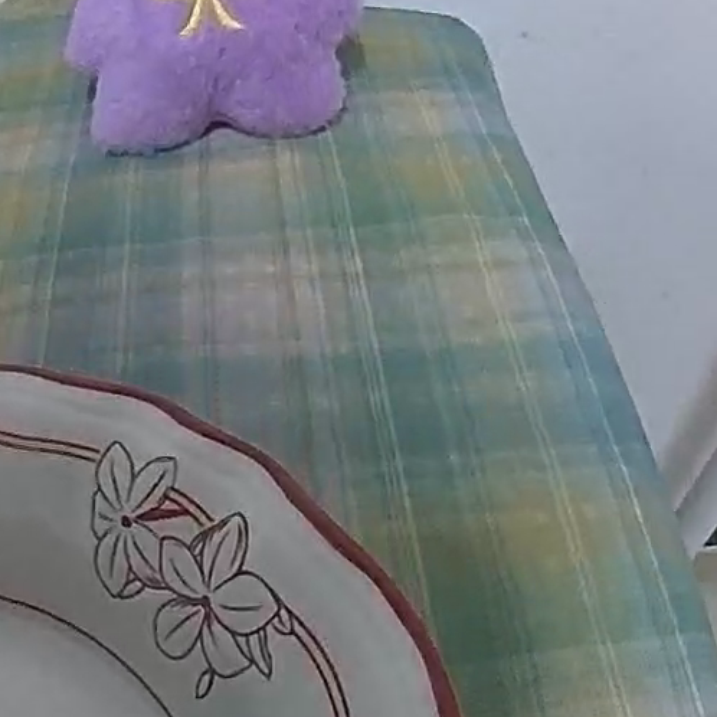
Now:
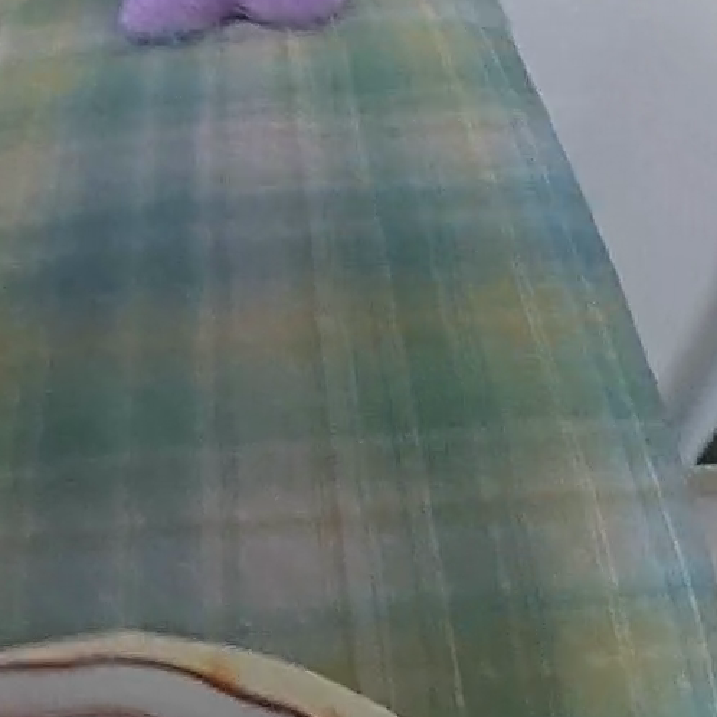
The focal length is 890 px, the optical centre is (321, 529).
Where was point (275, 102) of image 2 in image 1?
[267, 236]
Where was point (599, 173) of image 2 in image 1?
[597, 268]
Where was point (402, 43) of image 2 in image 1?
[405, 160]
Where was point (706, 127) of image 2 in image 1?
[708, 218]
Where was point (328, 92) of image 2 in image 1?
[326, 223]
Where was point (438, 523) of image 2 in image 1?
out of view
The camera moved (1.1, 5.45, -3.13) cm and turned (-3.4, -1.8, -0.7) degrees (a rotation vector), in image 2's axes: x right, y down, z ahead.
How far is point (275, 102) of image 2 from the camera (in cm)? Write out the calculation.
Same point in image 1: (267, 236)
Lens distortion: too large to triangulate
Depth ≈ 36.8 cm
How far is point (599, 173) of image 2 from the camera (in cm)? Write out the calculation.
Same point in image 1: (597, 268)
Lens distortion: too large to triangulate
Depth ≈ 68.4 cm
